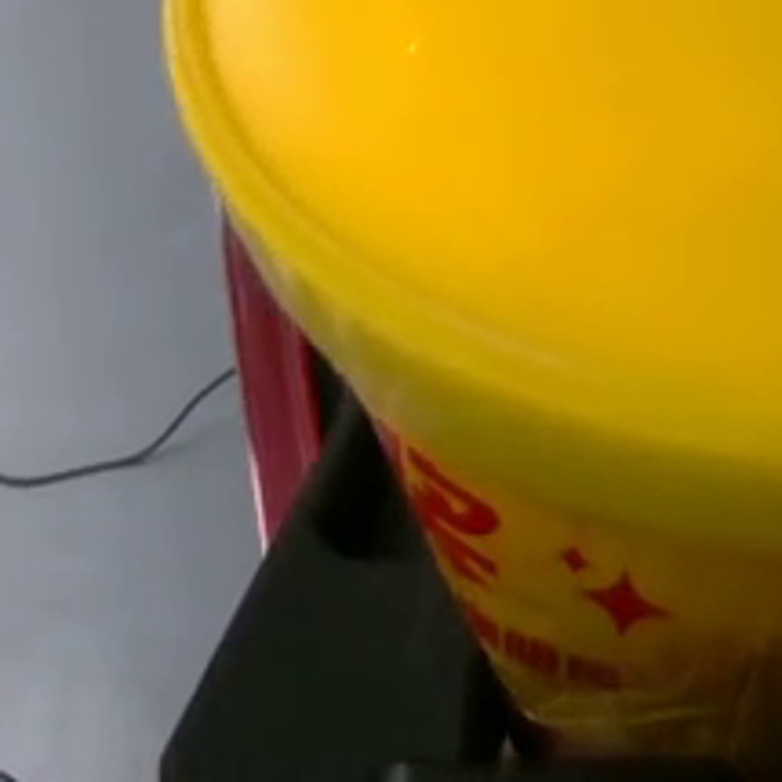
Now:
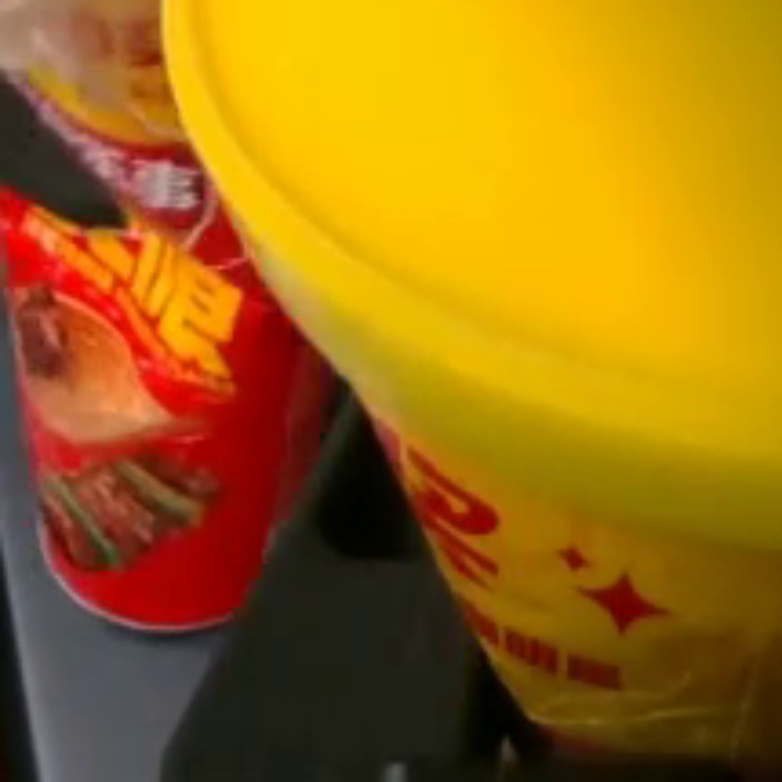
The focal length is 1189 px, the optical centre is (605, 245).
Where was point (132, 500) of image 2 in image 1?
hidden
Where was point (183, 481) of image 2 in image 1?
hidden
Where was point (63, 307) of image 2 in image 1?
hidden
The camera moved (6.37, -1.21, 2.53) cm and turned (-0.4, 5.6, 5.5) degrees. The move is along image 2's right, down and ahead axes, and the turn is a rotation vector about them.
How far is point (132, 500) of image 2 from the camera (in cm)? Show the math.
Same point in image 1: hidden, so can't triangulate
Depth by eye ≈ 23.7 cm
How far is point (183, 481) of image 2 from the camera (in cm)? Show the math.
Same point in image 1: hidden, so can't triangulate
Depth by eye ≈ 23.3 cm
